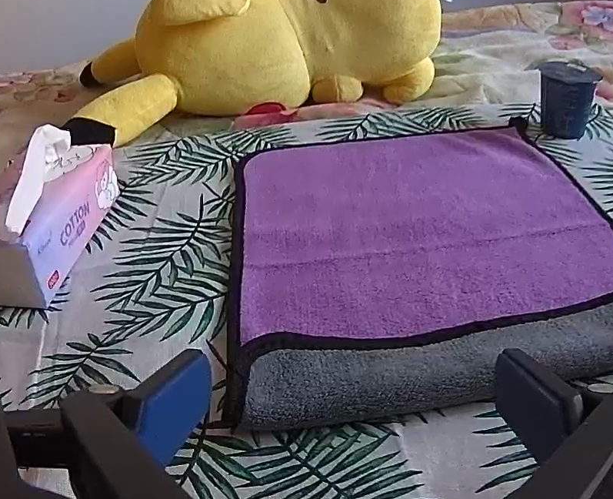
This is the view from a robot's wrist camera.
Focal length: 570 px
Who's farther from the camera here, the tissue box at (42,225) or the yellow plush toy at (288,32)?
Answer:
Farther: the yellow plush toy
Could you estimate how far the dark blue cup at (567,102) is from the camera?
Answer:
I'd estimate 51.4 cm.
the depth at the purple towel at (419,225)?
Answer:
Close to 41.7 cm.
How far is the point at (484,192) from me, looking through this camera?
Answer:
The camera is 44.7 cm from the point at (484,192).
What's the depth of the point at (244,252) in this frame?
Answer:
The depth is 40.4 cm.
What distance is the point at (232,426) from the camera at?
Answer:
It's about 28.4 cm away.
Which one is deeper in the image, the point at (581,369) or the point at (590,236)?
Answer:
The point at (590,236), I'd say.
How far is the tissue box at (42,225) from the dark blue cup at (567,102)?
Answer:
48.2 cm
